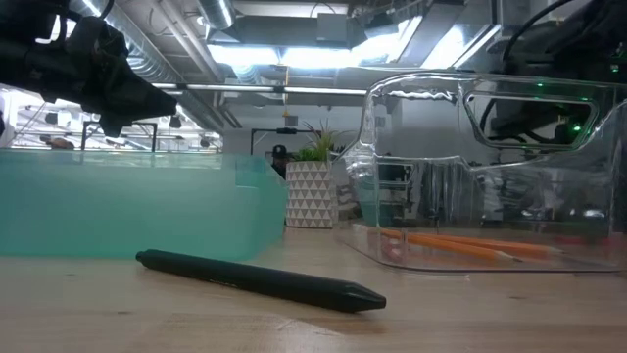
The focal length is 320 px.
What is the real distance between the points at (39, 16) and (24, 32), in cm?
3.4
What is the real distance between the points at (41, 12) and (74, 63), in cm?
11.9
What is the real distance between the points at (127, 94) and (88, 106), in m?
0.058
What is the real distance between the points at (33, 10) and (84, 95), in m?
0.106
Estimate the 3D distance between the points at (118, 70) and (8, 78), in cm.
11.8
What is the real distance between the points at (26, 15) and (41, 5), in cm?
2.0
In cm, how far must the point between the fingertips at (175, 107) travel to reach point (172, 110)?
0.7
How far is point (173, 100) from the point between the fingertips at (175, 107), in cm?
1.3
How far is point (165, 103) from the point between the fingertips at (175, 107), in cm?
1.9
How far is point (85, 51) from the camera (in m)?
0.314
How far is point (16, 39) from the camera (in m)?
0.358
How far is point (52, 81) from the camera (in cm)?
36.5
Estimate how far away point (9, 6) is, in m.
0.349
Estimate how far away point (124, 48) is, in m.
0.437
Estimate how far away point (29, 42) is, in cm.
36.3
